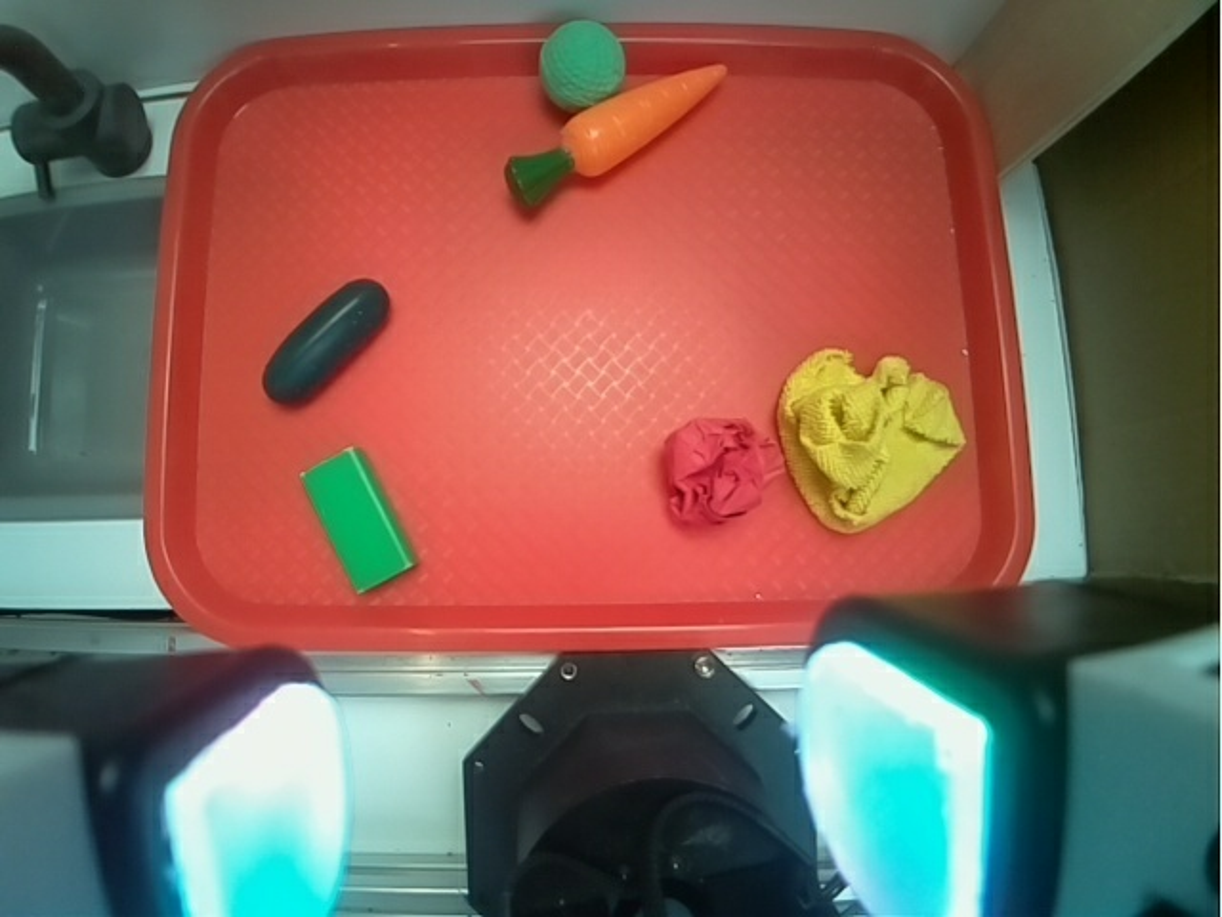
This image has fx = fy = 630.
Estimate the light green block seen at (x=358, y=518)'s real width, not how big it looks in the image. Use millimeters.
around 32 mm
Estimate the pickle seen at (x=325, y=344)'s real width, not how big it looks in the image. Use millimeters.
around 28 mm
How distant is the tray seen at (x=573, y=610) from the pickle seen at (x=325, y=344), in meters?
around 0.169 m
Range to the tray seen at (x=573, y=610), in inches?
around 11.4 in
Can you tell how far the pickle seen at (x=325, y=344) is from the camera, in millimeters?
around 291 mm
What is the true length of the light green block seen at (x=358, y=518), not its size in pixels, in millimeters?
around 64 mm
